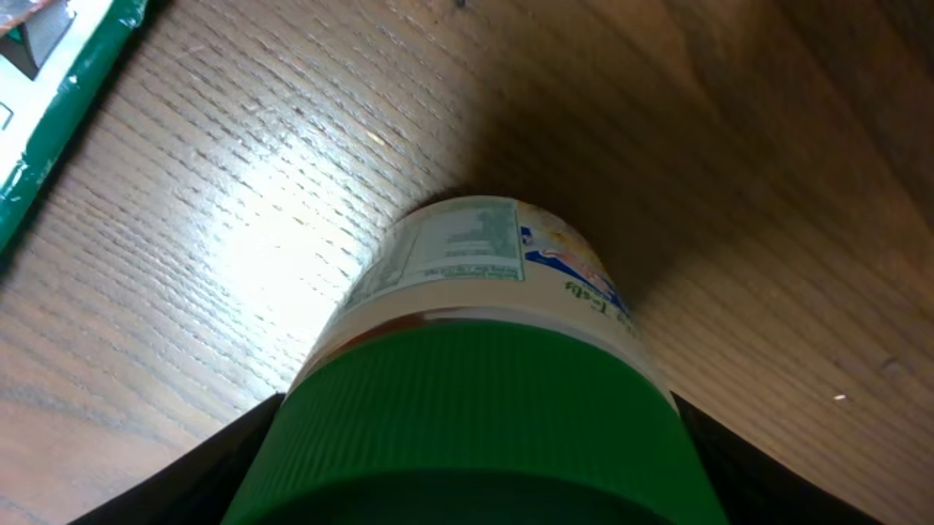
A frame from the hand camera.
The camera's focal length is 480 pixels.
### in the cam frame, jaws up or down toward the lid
up

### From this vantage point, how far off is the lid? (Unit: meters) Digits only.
0.058

